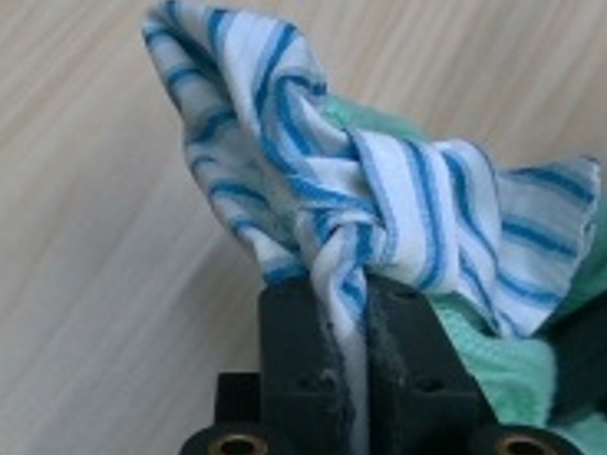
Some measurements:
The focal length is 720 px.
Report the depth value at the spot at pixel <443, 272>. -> 11 cm
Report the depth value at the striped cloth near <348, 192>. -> 11 cm
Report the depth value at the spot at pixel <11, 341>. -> 19 cm
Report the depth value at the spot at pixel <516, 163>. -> 24 cm
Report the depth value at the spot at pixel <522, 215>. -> 15 cm
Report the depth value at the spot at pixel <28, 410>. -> 18 cm
